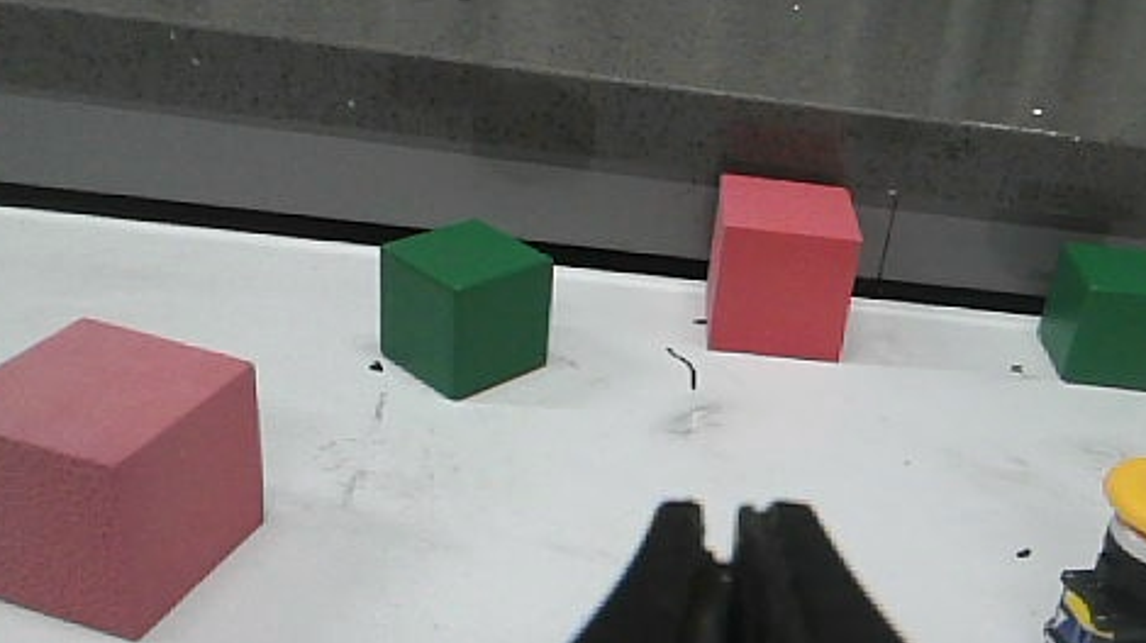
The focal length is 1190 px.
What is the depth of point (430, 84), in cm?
54.0
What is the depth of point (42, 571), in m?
0.33
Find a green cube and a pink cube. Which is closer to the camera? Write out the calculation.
Green cube: pixel (462, 286), depth ≈ 44.1 cm
Pink cube: pixel (115, 466), depth ≈ 30.7 cm
Compare the depths: 30.7 < 44.1
Closer to the camera: pink cube
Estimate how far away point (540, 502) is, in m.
0.41
